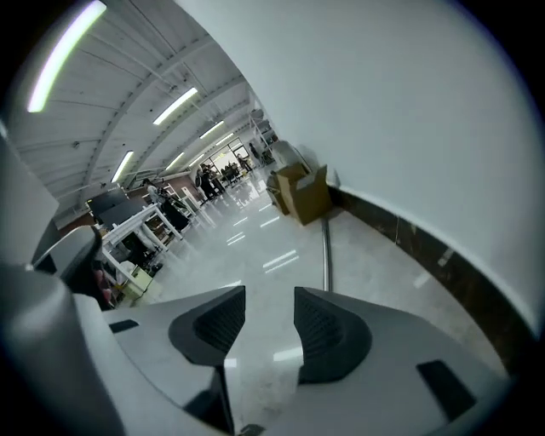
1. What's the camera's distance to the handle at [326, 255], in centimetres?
35.6 cm
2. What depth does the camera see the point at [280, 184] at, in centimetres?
58.7 cm
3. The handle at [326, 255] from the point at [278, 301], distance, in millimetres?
188 mm
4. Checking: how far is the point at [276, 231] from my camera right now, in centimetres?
62.1 cm
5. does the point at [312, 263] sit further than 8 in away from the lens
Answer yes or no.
yes
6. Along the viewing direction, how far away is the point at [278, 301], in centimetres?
31.4 cm
